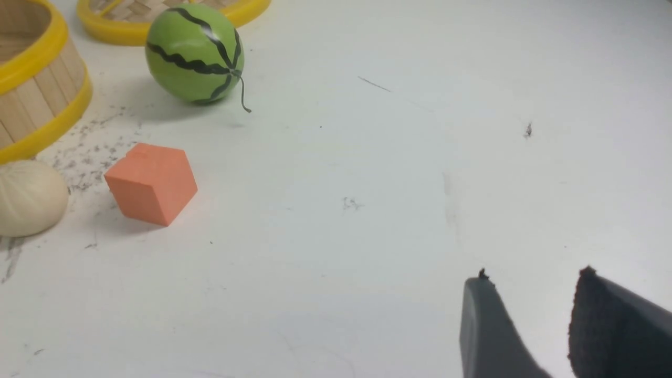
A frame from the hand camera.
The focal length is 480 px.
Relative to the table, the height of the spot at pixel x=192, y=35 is 6 cm.
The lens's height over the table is 22 cm.
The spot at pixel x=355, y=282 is 0 cm above the table.
